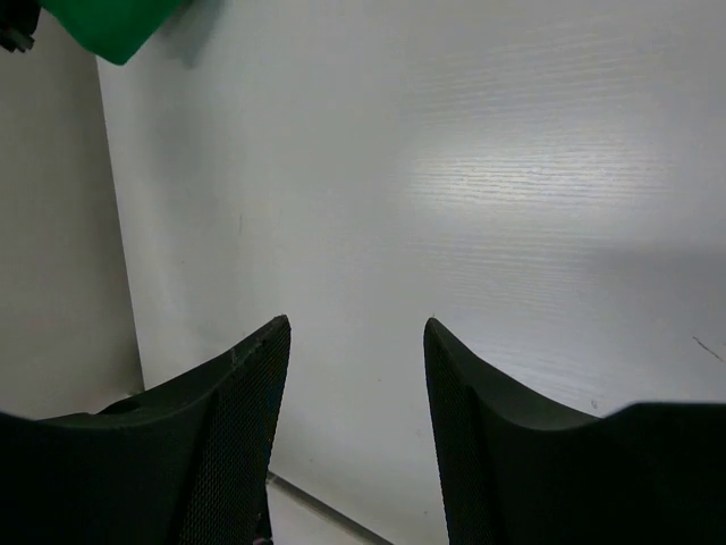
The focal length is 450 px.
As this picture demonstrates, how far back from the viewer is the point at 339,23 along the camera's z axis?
0.351 m

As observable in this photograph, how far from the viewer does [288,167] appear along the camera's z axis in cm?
41.7

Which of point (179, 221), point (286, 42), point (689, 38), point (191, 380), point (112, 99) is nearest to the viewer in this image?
point (191, 380)

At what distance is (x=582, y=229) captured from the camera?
0.264m

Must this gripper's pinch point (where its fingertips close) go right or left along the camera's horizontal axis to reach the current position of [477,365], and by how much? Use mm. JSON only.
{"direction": "right", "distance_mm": 30}

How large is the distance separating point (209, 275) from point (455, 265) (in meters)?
0.337

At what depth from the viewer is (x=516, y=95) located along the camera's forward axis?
275 millimetres

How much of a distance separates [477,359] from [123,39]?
0.469 m

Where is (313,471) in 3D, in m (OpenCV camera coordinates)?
(-0.064, 0.219, 0.480)

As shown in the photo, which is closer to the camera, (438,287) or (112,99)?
(438,287)

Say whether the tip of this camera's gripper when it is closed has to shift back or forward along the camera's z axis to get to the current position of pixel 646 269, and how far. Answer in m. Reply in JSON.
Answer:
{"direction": "forward", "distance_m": 0.098}

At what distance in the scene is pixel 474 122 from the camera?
0.968 ft

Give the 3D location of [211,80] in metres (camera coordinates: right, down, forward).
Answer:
(-0.172, -0.201, 0.469)

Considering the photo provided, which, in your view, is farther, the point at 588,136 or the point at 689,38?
the point at 588,136

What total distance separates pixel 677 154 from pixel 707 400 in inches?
5.25

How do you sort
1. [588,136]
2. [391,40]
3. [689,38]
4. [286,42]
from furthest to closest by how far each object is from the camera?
[286,42] → [391,40] → [588,136] → [689,38]

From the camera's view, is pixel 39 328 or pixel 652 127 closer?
pixel 652 127

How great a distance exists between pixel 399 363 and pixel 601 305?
168 mm

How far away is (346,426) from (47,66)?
26.44 inches

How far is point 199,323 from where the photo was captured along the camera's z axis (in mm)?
578

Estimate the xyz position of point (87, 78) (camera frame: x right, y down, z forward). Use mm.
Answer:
(-444, -296, 685)

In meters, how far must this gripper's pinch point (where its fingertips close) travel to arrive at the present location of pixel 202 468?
0.079

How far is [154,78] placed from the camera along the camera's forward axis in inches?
21.37

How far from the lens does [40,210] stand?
0.653 m

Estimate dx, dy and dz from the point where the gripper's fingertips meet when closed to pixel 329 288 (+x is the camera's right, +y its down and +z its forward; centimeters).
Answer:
(-3.4, -0.1, 26.3)

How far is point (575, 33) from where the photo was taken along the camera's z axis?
24.8 centimetres

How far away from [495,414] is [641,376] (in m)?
0.236
